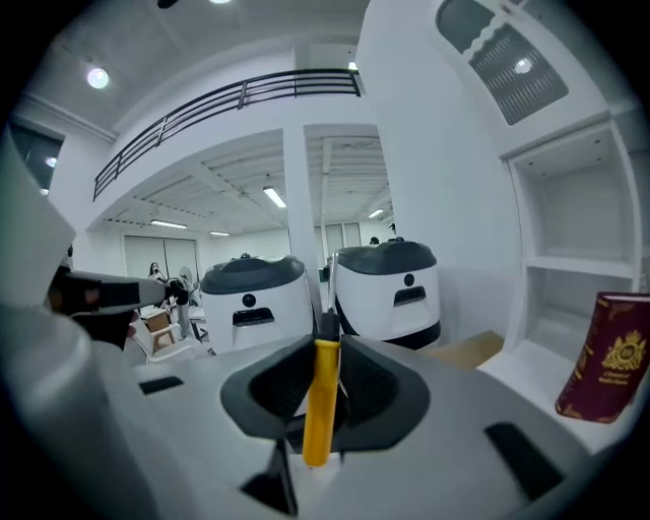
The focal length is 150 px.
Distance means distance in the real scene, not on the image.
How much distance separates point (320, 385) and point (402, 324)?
649mm

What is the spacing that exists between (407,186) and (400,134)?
1.497 ft

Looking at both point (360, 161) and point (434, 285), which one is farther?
point (360, 161)

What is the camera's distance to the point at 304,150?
130.7 centimetres

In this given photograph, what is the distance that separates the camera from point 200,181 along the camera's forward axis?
2.17 m

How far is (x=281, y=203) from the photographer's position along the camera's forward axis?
137.32 inches

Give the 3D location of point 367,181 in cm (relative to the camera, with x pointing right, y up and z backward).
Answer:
(90.8, 181.7, -333.1)

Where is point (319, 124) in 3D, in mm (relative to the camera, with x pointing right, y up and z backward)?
(-95, 1391, -1291)

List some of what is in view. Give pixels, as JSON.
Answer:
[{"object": "screwdriver", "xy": [324, 400]}]

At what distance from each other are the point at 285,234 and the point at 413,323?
603.7 cm

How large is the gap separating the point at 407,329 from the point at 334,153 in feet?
8.58

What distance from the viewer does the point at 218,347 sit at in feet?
1.75

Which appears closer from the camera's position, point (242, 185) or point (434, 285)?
point (434, 285)

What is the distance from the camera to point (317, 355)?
99 millimetres

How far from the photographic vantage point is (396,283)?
606 mm

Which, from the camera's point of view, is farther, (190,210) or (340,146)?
(190,210)

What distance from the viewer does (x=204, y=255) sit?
5611 mm

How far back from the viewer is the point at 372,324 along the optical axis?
0.61 metres
